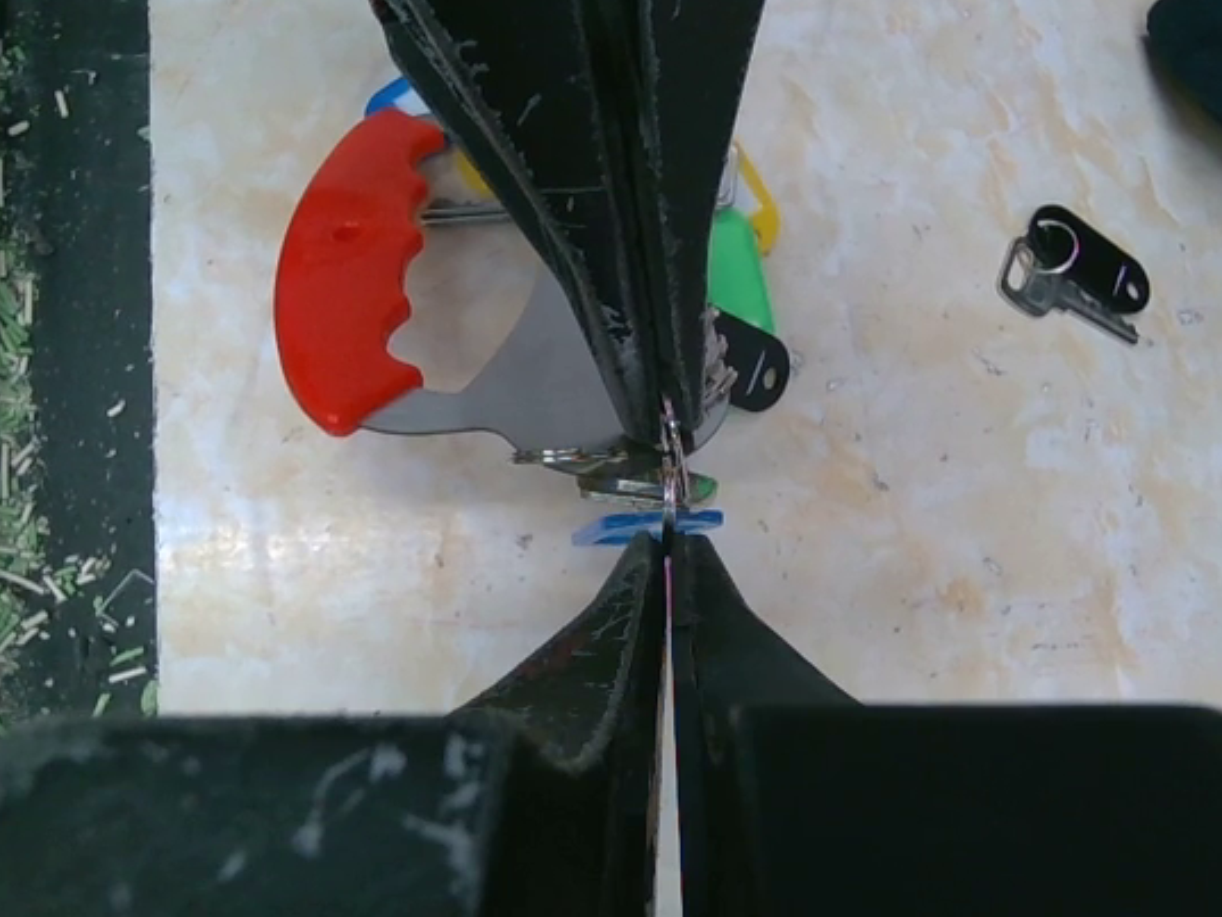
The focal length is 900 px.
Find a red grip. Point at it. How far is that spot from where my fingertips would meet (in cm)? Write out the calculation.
Where the fingertips would meet: at (676, 554), depth: about 14.9 cm
Red grip: at (351, 242), depth: about 19.0 cm
Forward = object depth - fingertip depth = 19.0 - 14.9 = 4.1 cm
Right of the fingertips: about -7.1 cm
Down from the fingertips: about -6.1 cm
Total distance = sqrt(forward^2 + right^2 + down^2) = sqrt(4.1^2 + (-7.1)^2 + (-6.1)^2) = 10.2 cm
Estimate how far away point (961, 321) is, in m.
0.274
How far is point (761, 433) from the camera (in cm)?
25.1
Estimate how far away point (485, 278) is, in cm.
23.8
